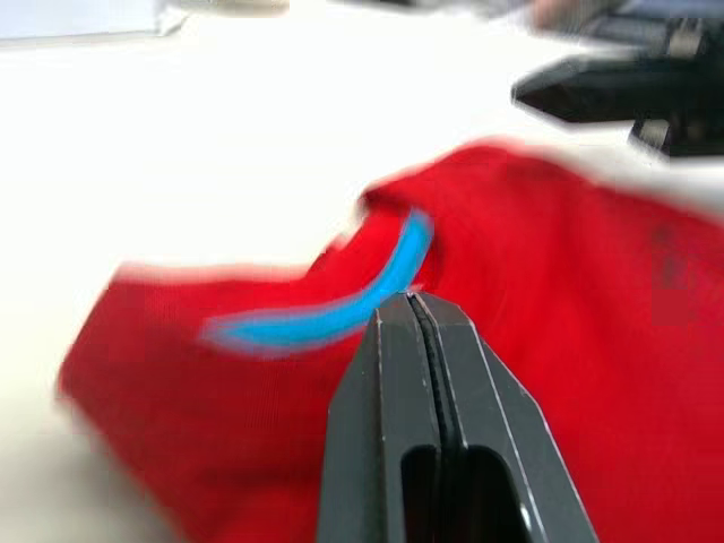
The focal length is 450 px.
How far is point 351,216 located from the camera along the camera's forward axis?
0.613 ft

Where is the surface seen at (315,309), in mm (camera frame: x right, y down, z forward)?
(-12, 10, 119)

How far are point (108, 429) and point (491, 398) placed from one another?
77 mm

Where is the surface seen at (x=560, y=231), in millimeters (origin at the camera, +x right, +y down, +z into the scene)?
(75, -15, 167)

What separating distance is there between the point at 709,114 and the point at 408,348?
217 millimetres

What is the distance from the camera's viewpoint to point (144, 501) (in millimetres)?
85

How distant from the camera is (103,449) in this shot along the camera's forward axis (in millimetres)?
92

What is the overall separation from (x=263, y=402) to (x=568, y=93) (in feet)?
0.636

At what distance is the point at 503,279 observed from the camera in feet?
0.454

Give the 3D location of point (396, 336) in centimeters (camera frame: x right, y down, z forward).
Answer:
(0.6, 1.1, 7.2)

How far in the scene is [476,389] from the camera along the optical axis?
64 millimetres

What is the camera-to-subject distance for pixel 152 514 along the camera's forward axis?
84 millimetres

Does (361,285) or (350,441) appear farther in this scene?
(361,285)

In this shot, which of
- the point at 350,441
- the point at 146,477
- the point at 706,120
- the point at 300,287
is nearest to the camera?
the point at 350,441

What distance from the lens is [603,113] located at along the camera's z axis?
20.6 cm

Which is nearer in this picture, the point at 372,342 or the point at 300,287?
the point at 372,342

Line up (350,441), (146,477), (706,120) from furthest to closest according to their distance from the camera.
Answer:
1. (706,120)
2. (146,477)
3. (350,441)

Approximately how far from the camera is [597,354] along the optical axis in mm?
119

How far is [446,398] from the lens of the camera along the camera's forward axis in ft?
0.208

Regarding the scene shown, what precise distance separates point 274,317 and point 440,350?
0.052 m

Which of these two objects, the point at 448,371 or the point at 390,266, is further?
the point at 390,266

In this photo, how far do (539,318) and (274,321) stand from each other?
7.5cm
